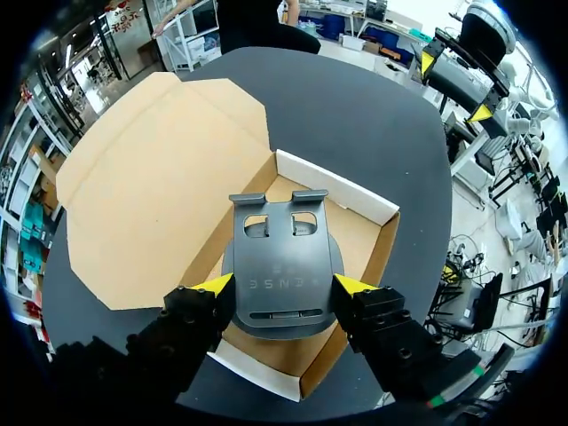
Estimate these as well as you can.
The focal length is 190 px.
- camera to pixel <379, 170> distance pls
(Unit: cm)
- The distance between the lens and pixel <379, 170> is 22.3 centimeters.
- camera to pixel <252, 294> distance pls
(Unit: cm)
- The distance between the lens and pixel <252, 294> is 9.1 centimeters.
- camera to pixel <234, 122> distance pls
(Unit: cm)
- The distance between the lens and pixel <234, 122> is 17.0 centimeters.
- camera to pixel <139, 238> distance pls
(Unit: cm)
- The distance between the lens and pixel <139, 238> is 11.9 centimeters.
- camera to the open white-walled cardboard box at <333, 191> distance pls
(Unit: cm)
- The distance between the lens and the open white-walled cardboard box at <333, 191> is 18.8 centimeters.
